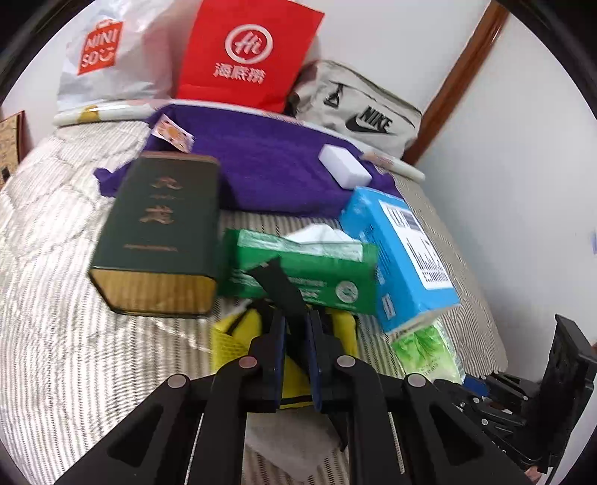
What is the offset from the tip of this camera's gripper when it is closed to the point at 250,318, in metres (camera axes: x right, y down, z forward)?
(-0.026, 0.001, 0.002)

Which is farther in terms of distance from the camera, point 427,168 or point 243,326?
point 427,168

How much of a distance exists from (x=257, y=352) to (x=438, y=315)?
207mm

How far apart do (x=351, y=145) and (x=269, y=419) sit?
0.445m

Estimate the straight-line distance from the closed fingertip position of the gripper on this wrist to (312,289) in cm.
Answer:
4.1

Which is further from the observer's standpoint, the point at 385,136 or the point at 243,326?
the point at 385,136

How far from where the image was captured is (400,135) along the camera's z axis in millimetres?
465

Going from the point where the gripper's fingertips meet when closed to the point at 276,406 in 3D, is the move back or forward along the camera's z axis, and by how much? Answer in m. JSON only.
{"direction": "back", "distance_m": 0.067}

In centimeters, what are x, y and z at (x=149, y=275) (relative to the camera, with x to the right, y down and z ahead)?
(-7.5, 0.9, 10.2)

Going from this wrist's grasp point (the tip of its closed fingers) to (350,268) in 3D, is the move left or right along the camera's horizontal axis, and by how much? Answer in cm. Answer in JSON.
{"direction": "right", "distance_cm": 4.3}

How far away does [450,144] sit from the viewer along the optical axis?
0.547 meters

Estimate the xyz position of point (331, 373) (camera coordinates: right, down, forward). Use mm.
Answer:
(13, 40, 72)

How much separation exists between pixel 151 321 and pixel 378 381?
0.496 ft

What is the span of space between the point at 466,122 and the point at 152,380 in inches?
35.00

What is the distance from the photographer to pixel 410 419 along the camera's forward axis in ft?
0.165

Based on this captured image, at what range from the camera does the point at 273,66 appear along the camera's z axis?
0.320 meters

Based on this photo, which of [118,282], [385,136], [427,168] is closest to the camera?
[118,282]

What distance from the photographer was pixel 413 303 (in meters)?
0.174

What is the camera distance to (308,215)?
26.5 cm

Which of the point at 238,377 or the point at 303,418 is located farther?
the point at 303,418

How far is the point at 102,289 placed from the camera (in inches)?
3.98

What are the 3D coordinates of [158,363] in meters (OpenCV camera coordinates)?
(-0.093, 0.071, 0.124)

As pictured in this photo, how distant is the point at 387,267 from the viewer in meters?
0.205

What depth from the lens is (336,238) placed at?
0.198 metres

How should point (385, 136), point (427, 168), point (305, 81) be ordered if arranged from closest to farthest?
point (305, 81) → point (385, 136) → point (427, 168)

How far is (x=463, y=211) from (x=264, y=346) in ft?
2.321

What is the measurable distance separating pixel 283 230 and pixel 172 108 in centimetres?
26.4
